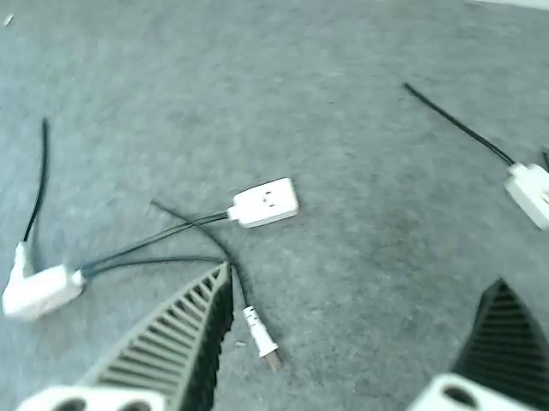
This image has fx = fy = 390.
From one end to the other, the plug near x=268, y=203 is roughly 0.060 metres.
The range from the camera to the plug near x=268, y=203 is 0.321 metres.
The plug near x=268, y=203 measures 0.033 metres across.
